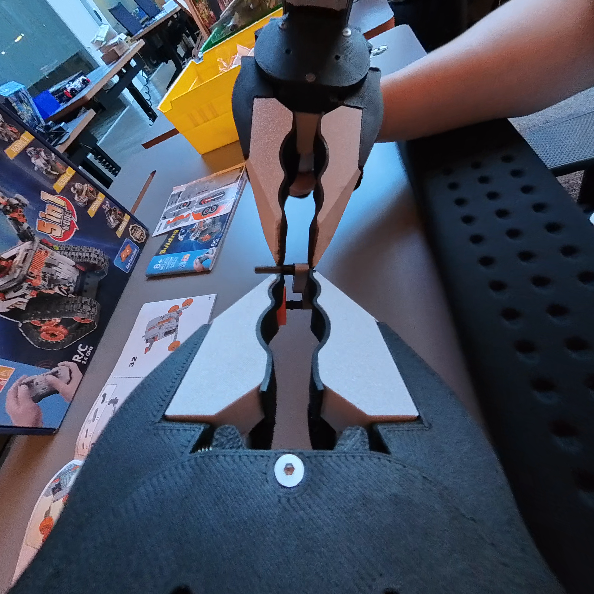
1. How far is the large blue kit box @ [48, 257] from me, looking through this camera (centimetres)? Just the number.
30.1
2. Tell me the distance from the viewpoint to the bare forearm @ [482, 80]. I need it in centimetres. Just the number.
21.9
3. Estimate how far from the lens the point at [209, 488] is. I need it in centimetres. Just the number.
4.8
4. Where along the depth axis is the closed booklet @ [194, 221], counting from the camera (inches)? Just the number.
15.9
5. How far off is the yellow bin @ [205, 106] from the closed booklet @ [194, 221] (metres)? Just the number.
0.222
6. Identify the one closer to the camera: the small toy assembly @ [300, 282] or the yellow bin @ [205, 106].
small toy assembly
